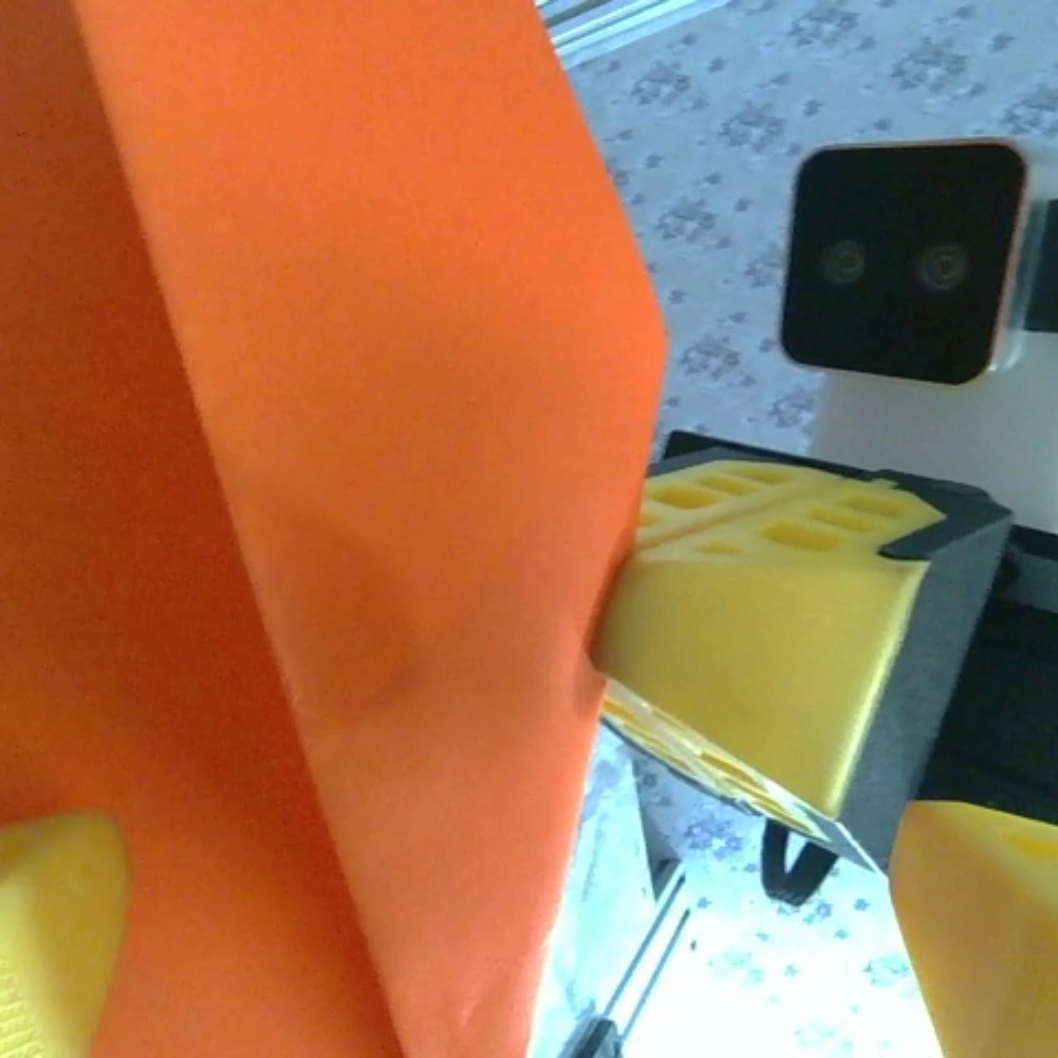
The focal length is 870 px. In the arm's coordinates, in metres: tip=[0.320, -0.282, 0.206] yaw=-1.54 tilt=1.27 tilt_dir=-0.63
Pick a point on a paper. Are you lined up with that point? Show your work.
Paper: at (221, 441)
Where the gripper would land if lowered vertically: (383, 858)
Gap right in the picture ~ -0.038 m
Gap up in the picture ~ 0.034 m
Picture right, in the arm's axes = (cos(yaw), sin(yaw)) = (cos(-1.54), sin(-1.54)) = (0.031, -1.000)
Picture up, in the arm's axes = (-sin(yaw), cos(yaw)) = (1.000, 0.031)
Move = gap right * picture right + gap up * picture up = -0.038 * (0.031, -1.000) + 0.034 * (1.000, 0.031) = (0.033, 0.039) m
New position = tip + move = (0.320, -0.282) + (0.033, 0.039) = (0.353, -0.243) m
Distance to move = sqrt(0.033**2 + 0.039**2) = 0.051 m
Lined up (within 0.02 m)? 0.051 >= 0.02, so no
